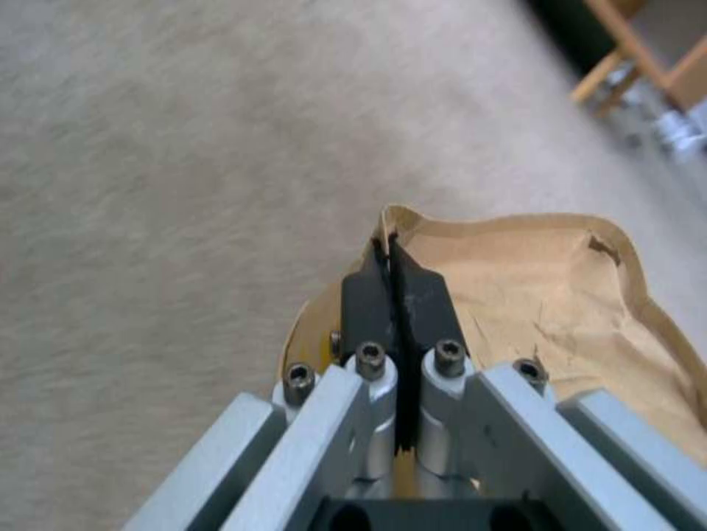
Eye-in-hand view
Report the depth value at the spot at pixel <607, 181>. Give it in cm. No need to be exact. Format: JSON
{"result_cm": 85}

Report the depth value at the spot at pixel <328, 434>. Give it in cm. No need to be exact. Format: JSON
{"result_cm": 7}

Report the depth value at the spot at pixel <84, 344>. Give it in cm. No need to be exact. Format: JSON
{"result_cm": 17}

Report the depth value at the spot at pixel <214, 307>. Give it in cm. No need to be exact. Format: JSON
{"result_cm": 21}

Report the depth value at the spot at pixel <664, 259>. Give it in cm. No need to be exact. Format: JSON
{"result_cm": 82}

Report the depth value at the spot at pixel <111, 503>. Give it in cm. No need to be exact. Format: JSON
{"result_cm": 15}

